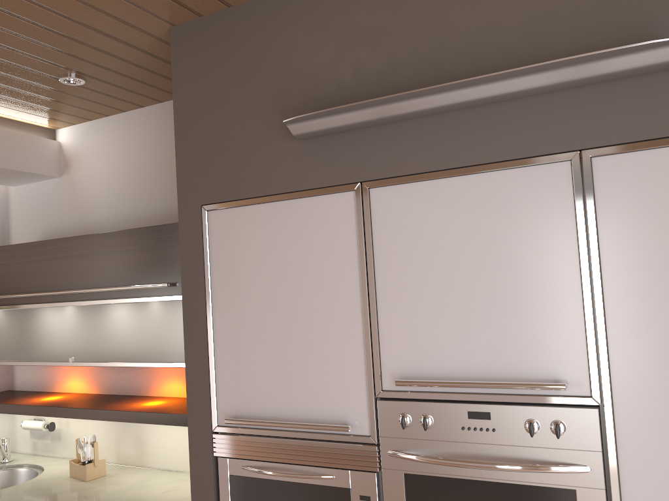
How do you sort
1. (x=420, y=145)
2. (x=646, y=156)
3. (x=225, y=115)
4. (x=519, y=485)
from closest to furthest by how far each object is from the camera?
(x=646, y=156)
(x=519, y=485)
(x=420, y=145)
(x=225, y=115)

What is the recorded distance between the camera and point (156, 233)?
2.44m

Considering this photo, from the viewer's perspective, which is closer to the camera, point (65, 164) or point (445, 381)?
point (445, 381)

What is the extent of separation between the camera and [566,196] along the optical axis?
4.80 feet

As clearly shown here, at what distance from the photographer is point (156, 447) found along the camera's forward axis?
9.27ft

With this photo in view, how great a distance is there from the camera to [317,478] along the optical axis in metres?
1.74

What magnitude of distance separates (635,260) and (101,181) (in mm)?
2580

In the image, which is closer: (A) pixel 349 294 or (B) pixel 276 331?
(A) pixel 349 294

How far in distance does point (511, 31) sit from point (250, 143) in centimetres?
86

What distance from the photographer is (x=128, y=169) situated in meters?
2.96

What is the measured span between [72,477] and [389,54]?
2.44 m

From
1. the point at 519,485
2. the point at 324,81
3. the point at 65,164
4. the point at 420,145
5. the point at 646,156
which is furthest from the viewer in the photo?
the point at 65,164

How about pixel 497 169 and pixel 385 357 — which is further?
pixel 385 357

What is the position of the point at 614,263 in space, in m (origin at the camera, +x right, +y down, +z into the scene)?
(0.68, 0.03, 1.41)

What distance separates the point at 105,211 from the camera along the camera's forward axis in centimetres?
302

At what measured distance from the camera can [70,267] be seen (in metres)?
2.67

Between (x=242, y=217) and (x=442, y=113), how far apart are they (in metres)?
0.73

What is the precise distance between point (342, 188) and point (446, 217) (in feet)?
1.09

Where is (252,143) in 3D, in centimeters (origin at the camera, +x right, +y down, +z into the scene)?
(-27, -35, 189)

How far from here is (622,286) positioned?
140 cm

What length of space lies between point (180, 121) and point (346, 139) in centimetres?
66

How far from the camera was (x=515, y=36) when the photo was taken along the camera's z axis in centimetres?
152

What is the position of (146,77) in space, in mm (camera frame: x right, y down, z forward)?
(-819, -754, 2528)
